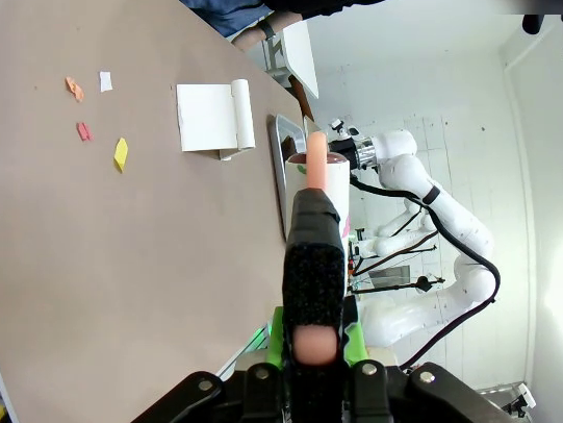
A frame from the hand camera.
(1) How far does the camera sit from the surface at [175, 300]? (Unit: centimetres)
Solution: 46.7
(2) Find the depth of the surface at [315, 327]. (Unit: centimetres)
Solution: 10.2
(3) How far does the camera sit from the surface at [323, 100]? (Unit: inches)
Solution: 159.0
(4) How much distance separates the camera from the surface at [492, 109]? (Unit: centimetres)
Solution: 339.3
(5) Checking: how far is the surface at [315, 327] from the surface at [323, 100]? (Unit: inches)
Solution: 163.7
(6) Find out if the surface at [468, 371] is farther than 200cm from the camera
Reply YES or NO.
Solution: YES
